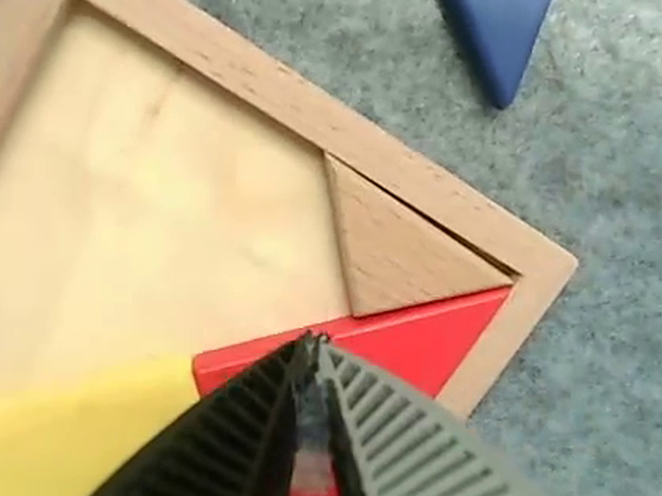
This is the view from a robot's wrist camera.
Question: What's the distance from my viewpoint to point <58, 330>, in cm? No need to be exact. Digits only.
Answer: 15

Question: What's the distance from my viewpoint to the red triangle at <440, 331>, in cm? No need to be exact. Digits only.
Answer: 15

Question: What's the distance from my viewpoint to point <642, 25>, in cm? No need to be exact. Digits only.
Answer: 14

